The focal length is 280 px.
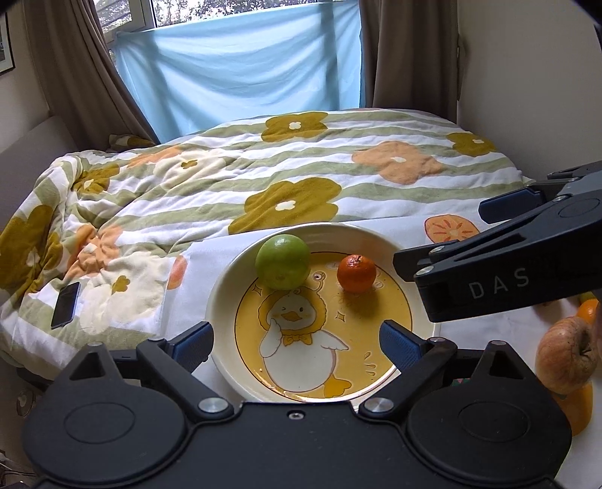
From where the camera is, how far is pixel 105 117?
1129 mm

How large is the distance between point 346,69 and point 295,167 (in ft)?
2.96

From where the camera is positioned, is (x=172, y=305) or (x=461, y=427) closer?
(x=461, y=427)

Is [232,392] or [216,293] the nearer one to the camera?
[232,392]

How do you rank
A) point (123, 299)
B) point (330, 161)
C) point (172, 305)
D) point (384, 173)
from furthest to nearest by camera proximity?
point (330, 161), point (384, 173), point (123, 299), point (172, 305)

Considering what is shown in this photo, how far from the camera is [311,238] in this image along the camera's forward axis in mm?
294

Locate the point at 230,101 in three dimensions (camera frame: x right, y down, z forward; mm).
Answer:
(-346, -842, 1280)

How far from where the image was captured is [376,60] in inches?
43.27

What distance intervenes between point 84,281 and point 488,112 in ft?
5.50

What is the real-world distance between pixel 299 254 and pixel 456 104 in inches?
57.91

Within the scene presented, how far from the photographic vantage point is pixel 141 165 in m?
0.90

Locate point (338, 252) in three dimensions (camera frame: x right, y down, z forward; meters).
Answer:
(0.045, -0.009, 0.293)

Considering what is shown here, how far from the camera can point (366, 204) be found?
63.7cm

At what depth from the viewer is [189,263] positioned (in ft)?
1.05

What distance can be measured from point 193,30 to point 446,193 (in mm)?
1365

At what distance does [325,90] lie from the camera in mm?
1302

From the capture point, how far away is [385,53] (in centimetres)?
101.6

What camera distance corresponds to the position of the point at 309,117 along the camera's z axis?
1.05 meters

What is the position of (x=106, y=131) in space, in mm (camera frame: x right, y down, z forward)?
(-1074, -739, 1193)

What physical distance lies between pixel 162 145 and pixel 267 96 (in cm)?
60.3

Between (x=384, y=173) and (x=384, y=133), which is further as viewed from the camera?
(x=384, y=133)

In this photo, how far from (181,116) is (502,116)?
1596 mm

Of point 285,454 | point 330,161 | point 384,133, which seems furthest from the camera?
point 384,133
